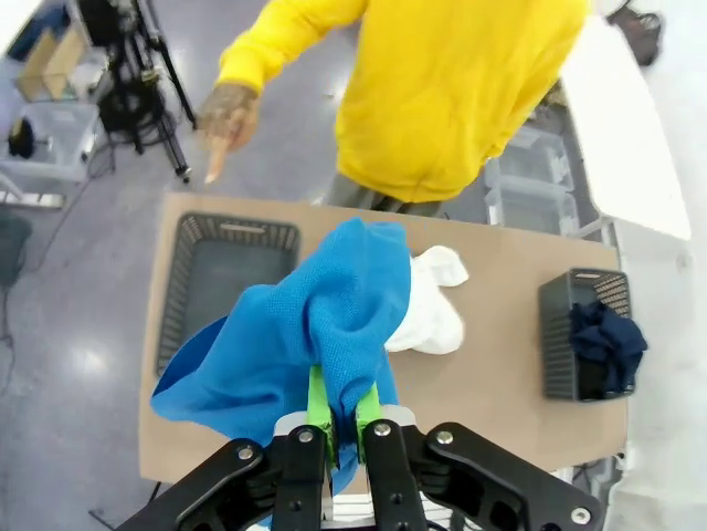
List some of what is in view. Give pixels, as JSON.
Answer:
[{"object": "blue garment", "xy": [309, 321]}]

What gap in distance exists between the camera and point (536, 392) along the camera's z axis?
832mm

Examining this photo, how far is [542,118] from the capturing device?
2.254m

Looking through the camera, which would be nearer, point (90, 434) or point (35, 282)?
point (90, 434)

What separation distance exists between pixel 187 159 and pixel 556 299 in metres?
1.643

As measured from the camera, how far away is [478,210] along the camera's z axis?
6.525ft

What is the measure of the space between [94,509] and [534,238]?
1959 mm

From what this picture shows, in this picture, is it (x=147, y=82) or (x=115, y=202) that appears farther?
(x=115, y=202)

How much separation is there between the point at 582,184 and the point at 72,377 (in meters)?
2.955

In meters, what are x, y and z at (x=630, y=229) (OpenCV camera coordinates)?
(1.635, -0.228, 1.949)

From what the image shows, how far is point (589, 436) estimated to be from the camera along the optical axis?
2.724 ft

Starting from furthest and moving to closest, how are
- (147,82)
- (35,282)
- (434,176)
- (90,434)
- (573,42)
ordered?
(35,282)
(90,434)
(147,82)
(434,176)
(573,42)

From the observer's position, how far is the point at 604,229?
6.915 ft

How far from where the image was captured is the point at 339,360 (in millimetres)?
125

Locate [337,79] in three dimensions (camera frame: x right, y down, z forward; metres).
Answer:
(-0.082, -1.029, 2.010)

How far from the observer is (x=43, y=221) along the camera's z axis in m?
1.507

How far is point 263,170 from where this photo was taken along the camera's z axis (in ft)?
5.852

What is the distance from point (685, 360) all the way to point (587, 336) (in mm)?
1419
